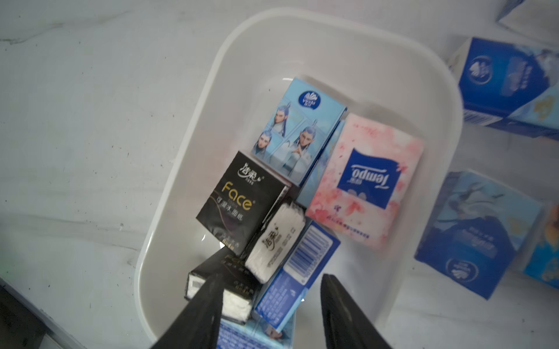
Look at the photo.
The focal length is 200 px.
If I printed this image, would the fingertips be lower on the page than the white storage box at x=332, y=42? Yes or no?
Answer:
Yes.
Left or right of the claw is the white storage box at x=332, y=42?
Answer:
Right.
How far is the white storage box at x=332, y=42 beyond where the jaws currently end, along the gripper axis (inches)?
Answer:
4.1 inches.
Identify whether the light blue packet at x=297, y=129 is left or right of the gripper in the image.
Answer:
Right.
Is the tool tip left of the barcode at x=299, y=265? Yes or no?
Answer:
Yes.
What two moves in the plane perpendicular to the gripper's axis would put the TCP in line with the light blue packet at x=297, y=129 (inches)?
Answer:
0.8 inches to the right, 1.8 inches up.
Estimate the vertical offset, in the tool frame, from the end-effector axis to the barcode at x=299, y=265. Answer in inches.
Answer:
0.9 inches down.
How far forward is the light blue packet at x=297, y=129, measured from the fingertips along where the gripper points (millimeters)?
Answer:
98 millimeters.
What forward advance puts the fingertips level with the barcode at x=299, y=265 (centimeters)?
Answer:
3.1 centimeters.
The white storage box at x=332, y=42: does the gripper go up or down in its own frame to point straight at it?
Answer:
Up.
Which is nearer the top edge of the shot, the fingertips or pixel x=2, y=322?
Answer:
The fingertips.
